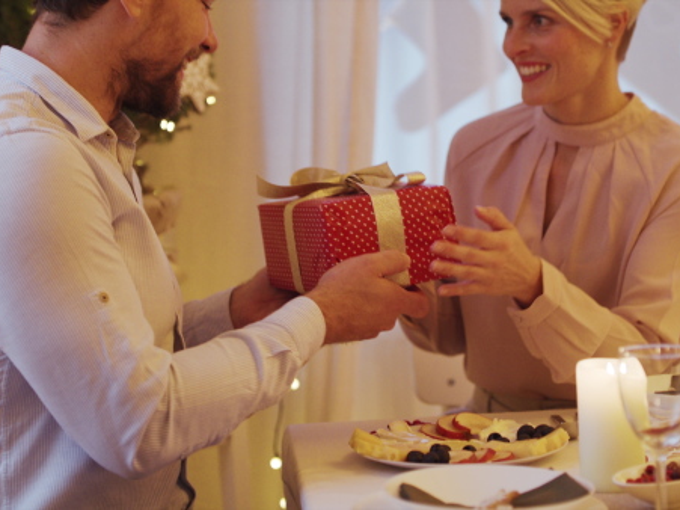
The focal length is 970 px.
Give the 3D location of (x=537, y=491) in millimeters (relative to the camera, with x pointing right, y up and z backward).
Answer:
(217, -260, -1066)

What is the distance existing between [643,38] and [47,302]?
2371 millimetres

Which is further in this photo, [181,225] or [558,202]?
[181,225]

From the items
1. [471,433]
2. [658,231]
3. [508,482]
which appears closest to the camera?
[508,482]

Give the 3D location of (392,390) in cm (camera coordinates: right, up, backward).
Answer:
(16, -41, -298)

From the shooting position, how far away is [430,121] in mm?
2904

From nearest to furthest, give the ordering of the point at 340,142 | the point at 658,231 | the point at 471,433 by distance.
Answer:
the point at 471,433 → the point at 658,231 → the point at 340,142

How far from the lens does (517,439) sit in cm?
136

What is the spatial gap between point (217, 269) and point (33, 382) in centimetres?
180

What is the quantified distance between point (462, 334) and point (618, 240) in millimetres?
435

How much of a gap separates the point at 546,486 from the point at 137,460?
0.50 metres

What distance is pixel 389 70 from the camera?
2.92 meters

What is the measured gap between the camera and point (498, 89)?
116 inches

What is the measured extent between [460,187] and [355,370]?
0.85 m

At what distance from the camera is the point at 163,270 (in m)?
1.44

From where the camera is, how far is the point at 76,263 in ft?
3.83

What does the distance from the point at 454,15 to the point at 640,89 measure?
2.10 ft

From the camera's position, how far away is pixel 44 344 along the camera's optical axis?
3.79ft

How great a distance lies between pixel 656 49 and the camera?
3011 millimetres

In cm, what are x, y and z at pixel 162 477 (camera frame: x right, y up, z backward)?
(-27, -33, -146)

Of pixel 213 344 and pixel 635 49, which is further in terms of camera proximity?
pixel 635 49

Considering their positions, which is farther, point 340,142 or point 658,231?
point 340,142

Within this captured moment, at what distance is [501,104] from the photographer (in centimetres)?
295
